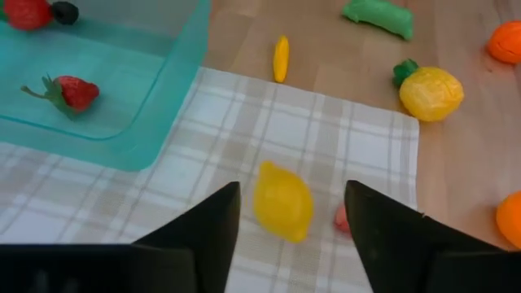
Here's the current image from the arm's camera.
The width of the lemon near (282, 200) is 45 millimetres.
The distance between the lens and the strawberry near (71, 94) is 216 millimetres.
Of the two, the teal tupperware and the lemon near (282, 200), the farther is the teal tupperware.
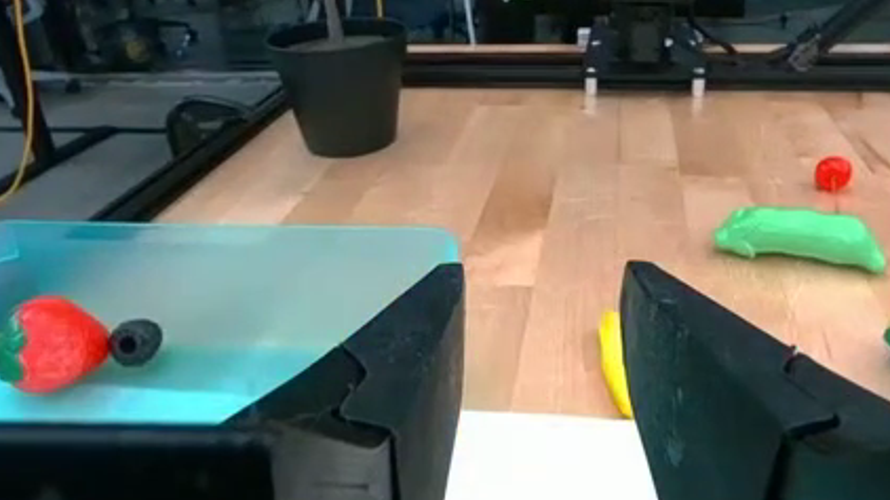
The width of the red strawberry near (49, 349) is 42 millimetres.
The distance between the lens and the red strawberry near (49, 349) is 313 millimetres.
